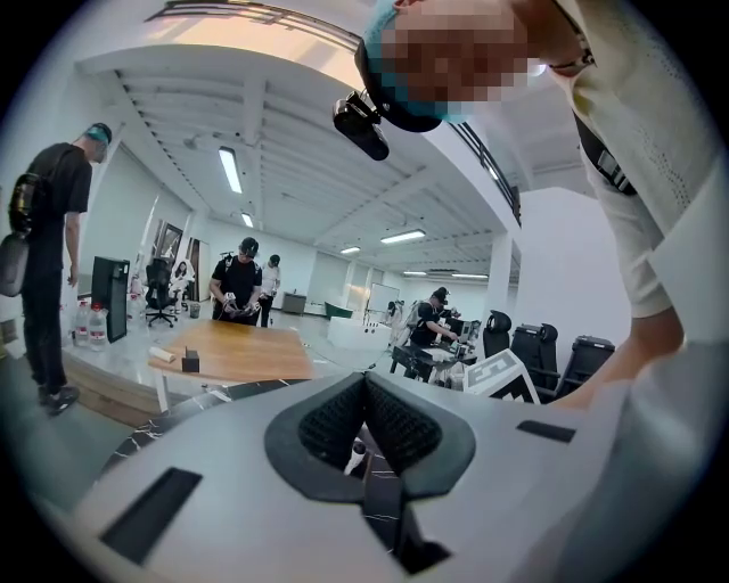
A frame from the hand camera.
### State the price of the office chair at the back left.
Can't tell; no price is visible

### For the surface at x=373, y=163 and the surface at x=499, y=274, whose distance to the camera is larger?
The surface at x=499, y=274.

### which of the wooden table seen at x=234, y=353 and the surface at x=376, y=355 does the camera see from farther away
The surface at x=376, y=355.

### Guess how far the surface at x=476, y=219 is from the lens. Measure in cm.
Roughly 257 cm.

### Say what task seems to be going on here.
Testing or recording with handheld grippers

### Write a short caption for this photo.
Fisheye view of people in a bright workspace

